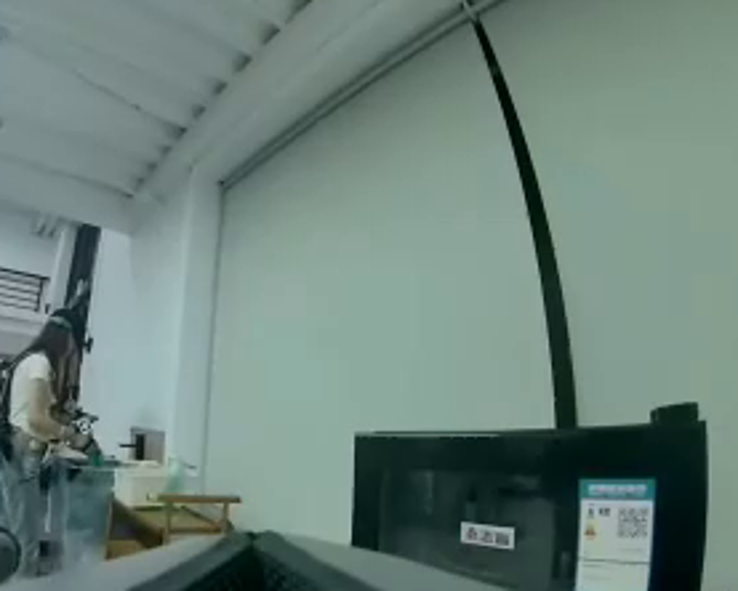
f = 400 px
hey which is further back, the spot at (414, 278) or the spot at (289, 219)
the spot at (289, 219)
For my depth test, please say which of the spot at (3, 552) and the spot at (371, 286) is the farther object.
the spot at (371, 286)
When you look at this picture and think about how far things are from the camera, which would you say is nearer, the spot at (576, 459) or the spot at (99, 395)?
the spot at (576, 459)
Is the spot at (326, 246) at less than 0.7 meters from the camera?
nope
